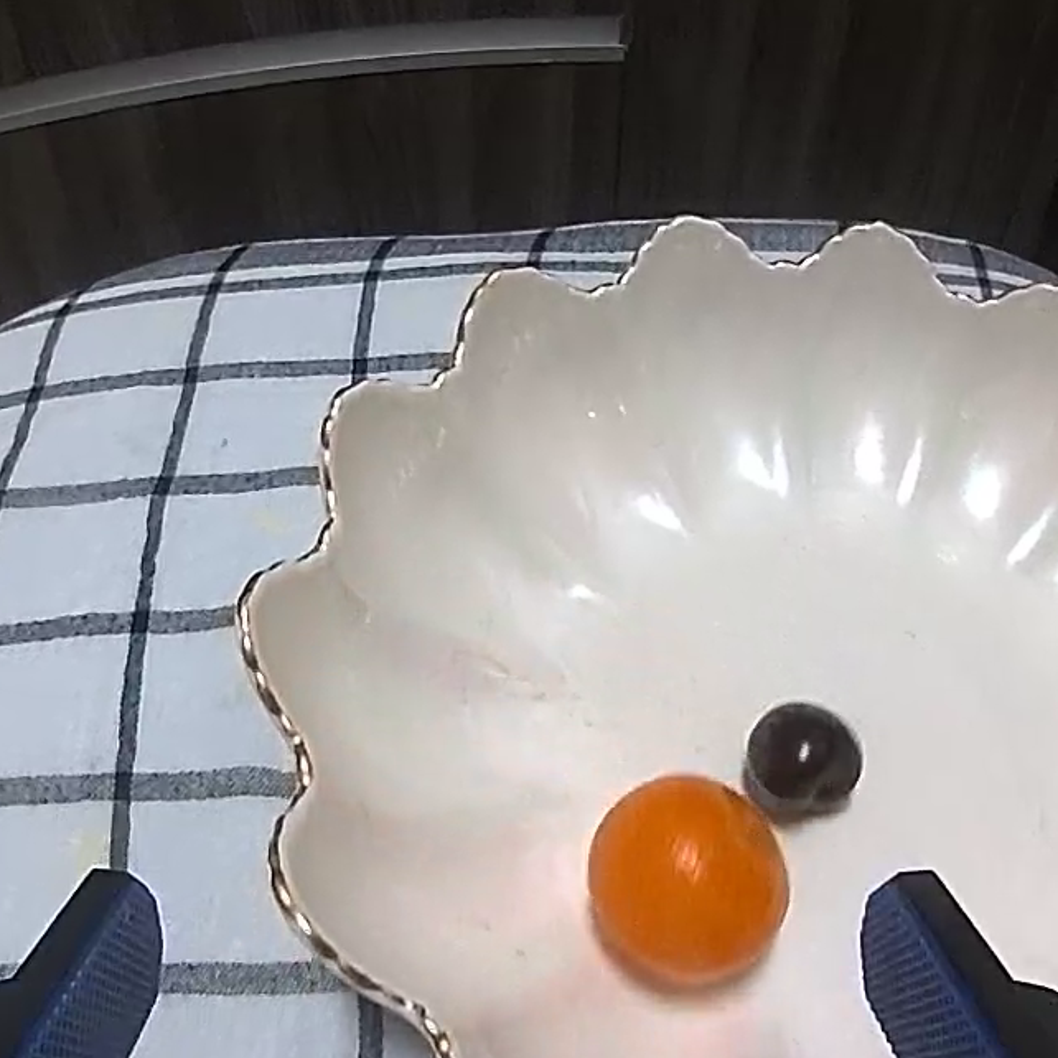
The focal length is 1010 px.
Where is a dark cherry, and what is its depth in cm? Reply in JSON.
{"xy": [801, 765], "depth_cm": 22.6}
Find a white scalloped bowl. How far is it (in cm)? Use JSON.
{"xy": [683, 496], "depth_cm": 29.6}
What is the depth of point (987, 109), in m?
0.731
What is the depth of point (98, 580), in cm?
28.9
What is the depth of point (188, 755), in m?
0.256
